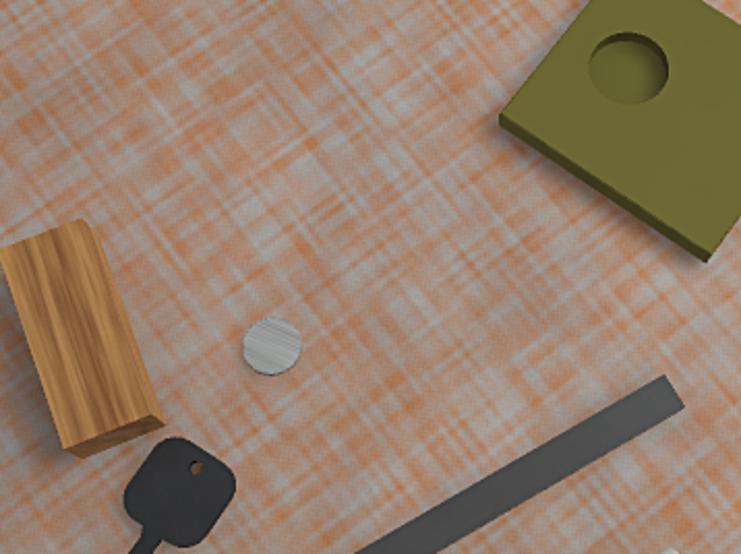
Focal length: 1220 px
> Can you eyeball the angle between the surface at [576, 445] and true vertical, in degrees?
90 degrees
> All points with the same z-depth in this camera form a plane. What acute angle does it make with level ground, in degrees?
19 degrees
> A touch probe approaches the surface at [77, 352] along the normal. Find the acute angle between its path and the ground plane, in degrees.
90 degrees
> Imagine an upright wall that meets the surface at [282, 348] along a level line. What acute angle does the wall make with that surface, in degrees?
90 degrees
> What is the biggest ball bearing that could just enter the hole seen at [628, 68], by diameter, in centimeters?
2.6 centimetres
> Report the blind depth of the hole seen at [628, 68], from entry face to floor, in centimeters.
0.6 centimetres
